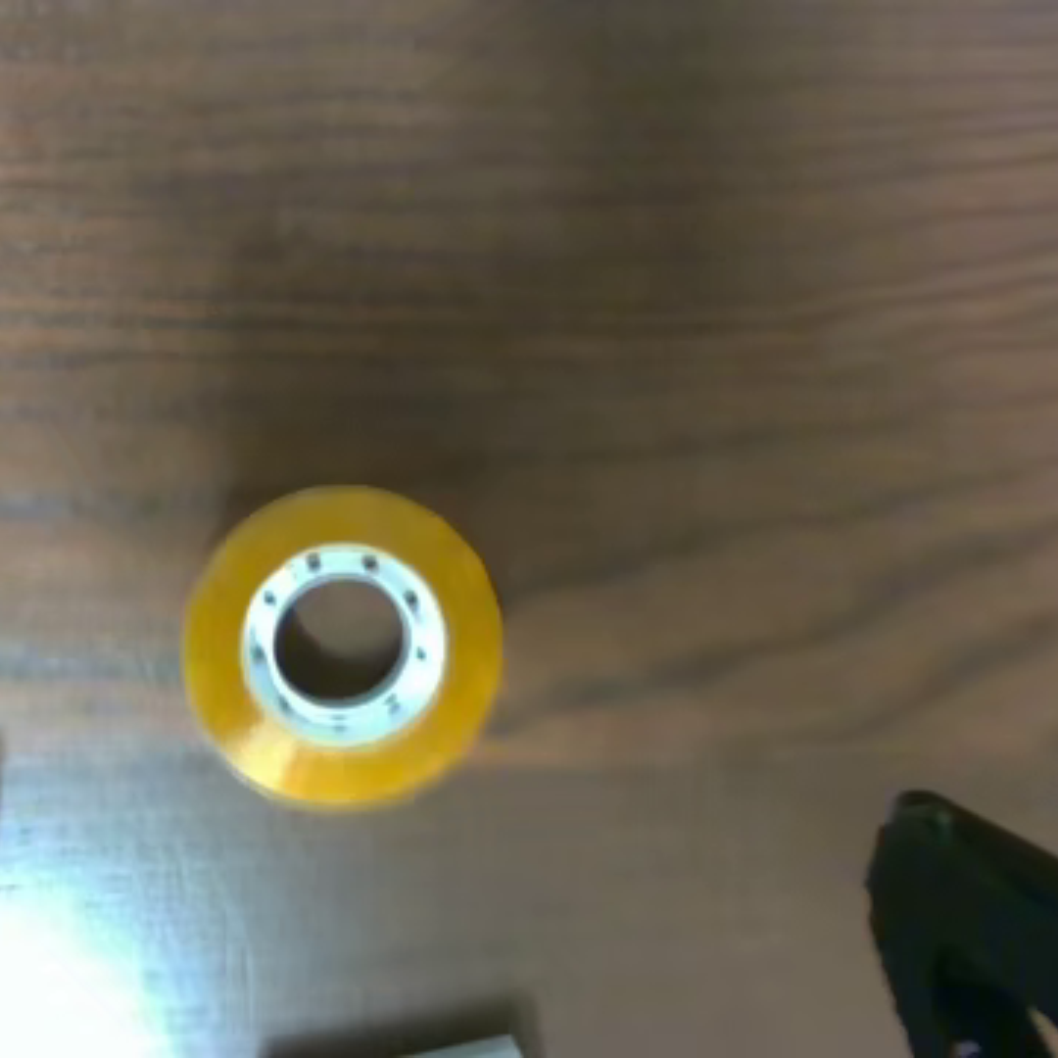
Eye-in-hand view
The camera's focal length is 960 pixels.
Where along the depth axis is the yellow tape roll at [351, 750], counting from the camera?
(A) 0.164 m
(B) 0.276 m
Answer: A
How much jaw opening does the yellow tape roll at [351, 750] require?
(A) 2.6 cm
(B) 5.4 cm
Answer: B
